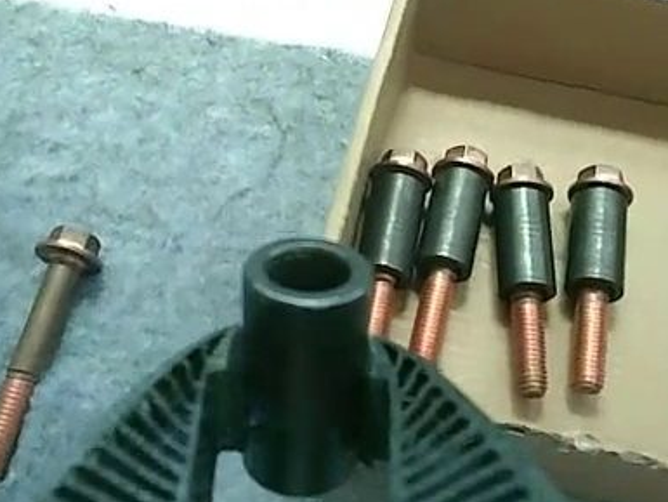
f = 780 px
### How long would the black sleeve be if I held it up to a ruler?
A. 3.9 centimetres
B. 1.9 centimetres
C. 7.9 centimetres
A

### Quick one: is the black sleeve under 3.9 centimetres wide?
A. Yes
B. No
A

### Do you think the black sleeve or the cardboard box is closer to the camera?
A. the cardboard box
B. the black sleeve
B

